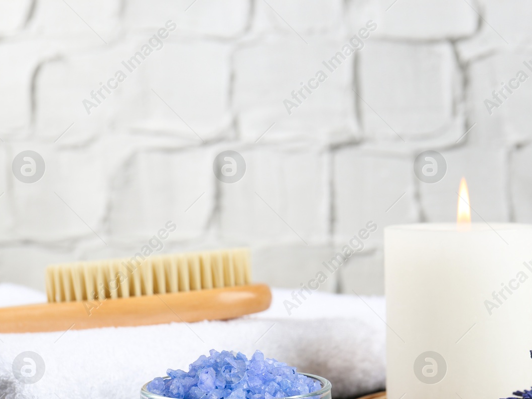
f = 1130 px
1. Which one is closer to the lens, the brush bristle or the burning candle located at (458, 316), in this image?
The burning candle.
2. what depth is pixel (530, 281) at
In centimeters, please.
51.9 centimeters.
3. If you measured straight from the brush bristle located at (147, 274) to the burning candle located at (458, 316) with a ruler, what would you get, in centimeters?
17.8 centimeters.
